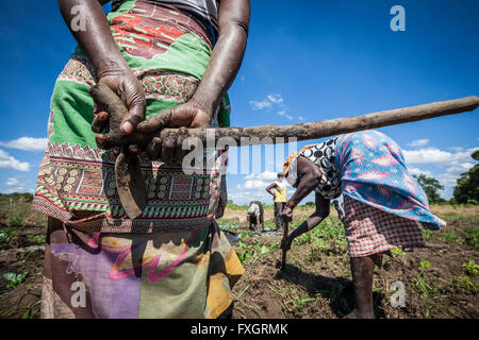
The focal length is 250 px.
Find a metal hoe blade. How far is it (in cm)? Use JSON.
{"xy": [130, 184], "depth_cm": 58.2}
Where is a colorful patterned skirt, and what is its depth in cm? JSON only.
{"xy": [137, 274], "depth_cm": 61.5}
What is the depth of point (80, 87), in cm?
61.3
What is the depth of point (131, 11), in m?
0.68
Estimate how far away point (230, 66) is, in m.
0.67
